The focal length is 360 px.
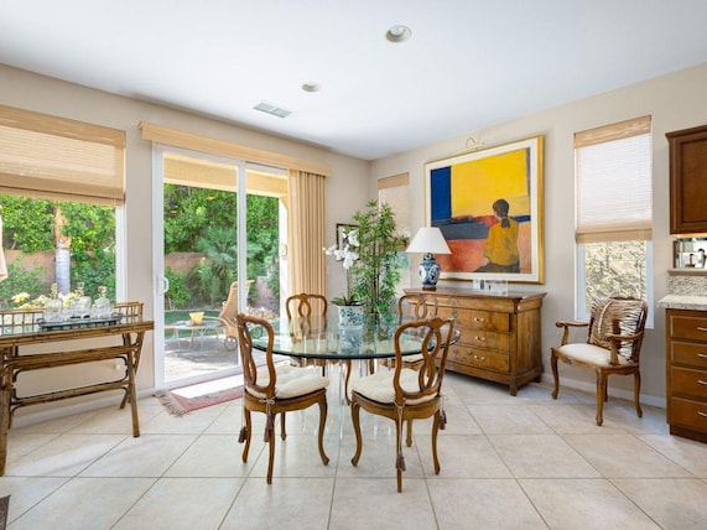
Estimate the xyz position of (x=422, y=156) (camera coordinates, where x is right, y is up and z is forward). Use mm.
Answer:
(899, 1401, 4677)

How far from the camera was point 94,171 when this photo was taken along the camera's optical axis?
3121 mm

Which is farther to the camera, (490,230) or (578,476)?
(490,230)

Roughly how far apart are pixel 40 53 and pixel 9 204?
115 cm

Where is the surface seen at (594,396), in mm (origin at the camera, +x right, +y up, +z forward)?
(2161, -1180, 3216)

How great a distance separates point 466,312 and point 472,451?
58.5 inches

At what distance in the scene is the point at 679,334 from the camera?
2.45 meters

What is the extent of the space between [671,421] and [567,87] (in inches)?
107

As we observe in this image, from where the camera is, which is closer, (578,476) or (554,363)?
(578,476)

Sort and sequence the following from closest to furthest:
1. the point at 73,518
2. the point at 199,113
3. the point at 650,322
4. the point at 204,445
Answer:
the point at 73,518
the point at 204,445
the point at 650,322
the point at 199,113

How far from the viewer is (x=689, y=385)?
242cm

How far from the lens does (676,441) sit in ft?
7.95

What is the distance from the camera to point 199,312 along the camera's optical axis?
378 cm

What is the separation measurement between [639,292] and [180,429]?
3.94 metres

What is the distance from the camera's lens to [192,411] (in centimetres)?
304

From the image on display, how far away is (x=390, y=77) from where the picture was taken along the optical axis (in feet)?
9.63

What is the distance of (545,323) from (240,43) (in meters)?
3.61

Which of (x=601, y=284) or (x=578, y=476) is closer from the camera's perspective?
(x=578, y=476)

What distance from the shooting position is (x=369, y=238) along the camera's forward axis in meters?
2.91

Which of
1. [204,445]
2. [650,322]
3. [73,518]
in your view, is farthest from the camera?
[650,322]

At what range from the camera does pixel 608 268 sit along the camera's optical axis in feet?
10.8

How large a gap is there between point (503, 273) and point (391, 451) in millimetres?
2351

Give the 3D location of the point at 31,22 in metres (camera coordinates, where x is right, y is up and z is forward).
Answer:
(-2.01, 1.51, 2.28)
